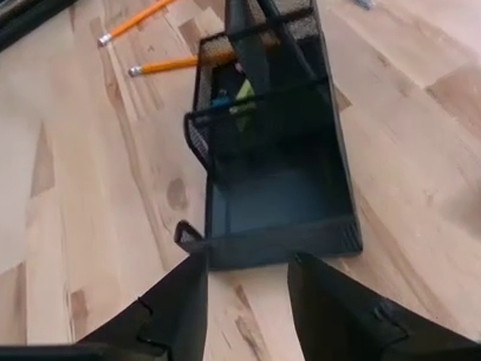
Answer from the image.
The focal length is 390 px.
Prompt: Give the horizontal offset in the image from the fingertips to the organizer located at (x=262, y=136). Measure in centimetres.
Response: right by 2.5 cm

